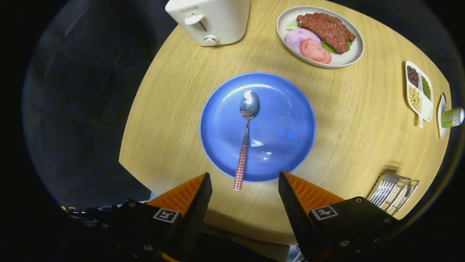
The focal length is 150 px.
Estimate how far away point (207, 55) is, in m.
0.33
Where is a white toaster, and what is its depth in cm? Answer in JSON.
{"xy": [209, 10], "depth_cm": 19.7}
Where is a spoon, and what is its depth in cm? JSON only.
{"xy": [249, 102], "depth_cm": 27.4}
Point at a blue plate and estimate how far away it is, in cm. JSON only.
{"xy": [282, 125], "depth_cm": 26.2}
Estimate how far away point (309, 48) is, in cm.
26.5
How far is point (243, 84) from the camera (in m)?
0.28
